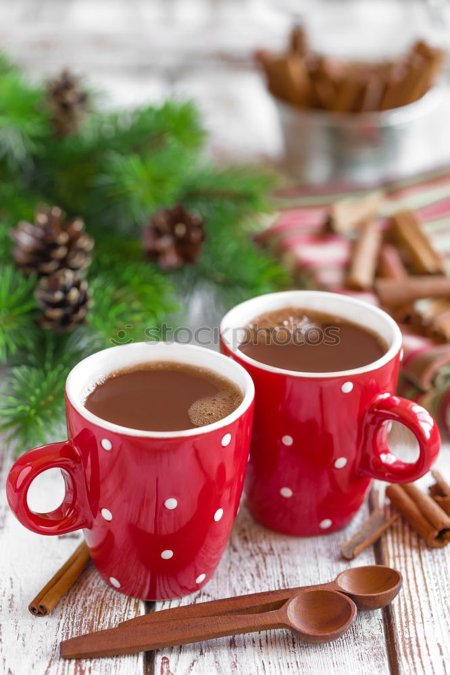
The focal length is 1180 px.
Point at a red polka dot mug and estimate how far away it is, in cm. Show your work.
Position in the image: (144, 482)
Opposite edges: (130, 593), (159, 342)
Span in the image = √((159 - 130)² + (593 - 342)²) = 253 px
Real span ≈ 11.0 cm
Depth = focal length · real span / span in the image = 1180 · 11.0 / 253 = 51.3 cm
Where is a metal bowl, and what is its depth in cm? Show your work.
Position in the image: (359, 142)
Opposite edges: (284, 149), (434, 134)
Span in the image = √((434 - 284)² + (149 - 134)²) = 151 px
Real span ≈ 11.1 cm
Depth = focal length · real span / span in the image = 1180 · 11.1 / 151 = 86.7 cm
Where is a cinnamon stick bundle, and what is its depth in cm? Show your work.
Position in the image: (348, 78)
Opposite edges: (266, 75), (434, 79)
Span in the image = √((434 - 266)² + (79 - 75)²) = 168 px
Real span ≈ 12.3 cm
Depth = focal length · real span / span in the image = 1180 · 12.3 / 168 = 86.4 cm
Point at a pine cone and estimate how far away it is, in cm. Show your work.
Position in the image: (51, 244)
Opposite edges: (16, 243), (93, 244)
Span in the image = √((93 - 16)² + (244 - 243)²) = 77 px
Real span ≈ 4.2 cm
Depth = focal length · real span / span in the image = 1180 · 4.2 / 77 = 64.4 cm
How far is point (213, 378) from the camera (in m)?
0.541
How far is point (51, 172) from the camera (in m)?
0.770
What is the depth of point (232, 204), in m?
0.749
